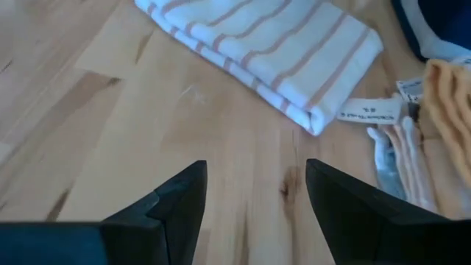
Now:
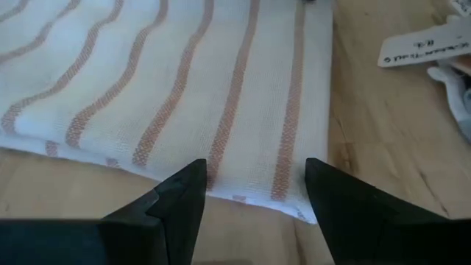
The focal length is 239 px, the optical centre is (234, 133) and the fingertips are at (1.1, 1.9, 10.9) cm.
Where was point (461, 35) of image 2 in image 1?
[391, 110]
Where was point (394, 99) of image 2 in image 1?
[339, 143]
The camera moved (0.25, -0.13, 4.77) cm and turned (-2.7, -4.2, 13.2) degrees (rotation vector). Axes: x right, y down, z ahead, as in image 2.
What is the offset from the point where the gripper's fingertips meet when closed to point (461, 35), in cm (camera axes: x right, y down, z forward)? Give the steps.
In image 1: (391, 110)
Lens distortion: small
With the camera's turn undone = (391, 110) rotated by (2.7, 4.2, -13.2) degrees = (407, 58)
Parallax in x = 407 - 461 = -54 px
Pixels from centre = 407 - 234 = 173 px
Depth = (focal length * move right - pixels from centre * move ahead) / parallax = (239 * 0.25 - 173 * 4.77) / (-54) = (59.75 - 825.21) / (-54) = -765.46 / (-54) = 14.2 cm
Right of the camera = (x - centre x) * depth / focal length = (461 - 234) * 14.2 / 239 = 13.5 cm
Down from the camera = (y - centre y) * depth / focal length = (35 - 133) * 14.2 / 239 = -5.8 cm
From the fingertips = (right, down, depth) - fingertips = (13.5, -5.8, 14.2) - (1.1, 1.9, 10.9) = (12.4, -7.7, 3.3) cm
Is that point where the fingertips would close? no
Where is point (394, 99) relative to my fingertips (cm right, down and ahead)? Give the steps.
In image 1: (339, 143)
Lens distortion: small
With the camera's turn undone = (339, 143) rotated by (2.7, 4.2, -13.2) degrees = (359, 105)
Parallax in x = 359 - 394 = -35 px
Pixels from centre = 359 - 234 = 125 px
Depth = (focal length * move right - pixels from centre * move ahead) / parallax = (239 * 0.25 - 125 * 4.77) / (-35) = (59.75 - 596.25) / (-35) = -536.5 / (-35) = 15.3 cm
Right of the camera: about 10.4 cm
Down from the camera: about -2.2 cm
From the fingertips = (right, down, depth) - fingertips = (10.4, -2.2, 15.3) - (1.1, 1.9, 10.9) = (9.3, -4.1, 4.4) cm
Is that point where the fingertips would close? no
